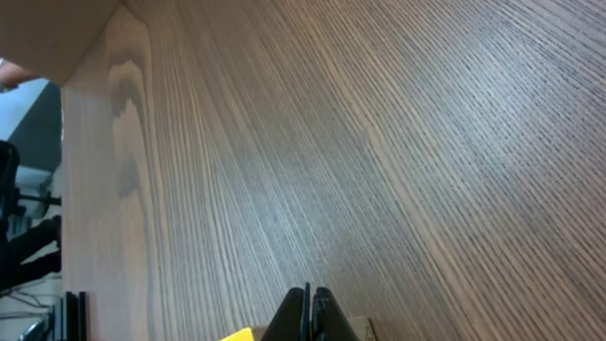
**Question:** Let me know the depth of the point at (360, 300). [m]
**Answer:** The point at (360, 300) sits about 0.205m away.

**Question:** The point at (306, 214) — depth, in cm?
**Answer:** That's 24.2cm.

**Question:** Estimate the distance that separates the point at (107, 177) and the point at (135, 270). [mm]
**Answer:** About 142mm apart.

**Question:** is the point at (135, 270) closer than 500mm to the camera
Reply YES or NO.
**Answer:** YES

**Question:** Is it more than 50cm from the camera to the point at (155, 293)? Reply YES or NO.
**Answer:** NO

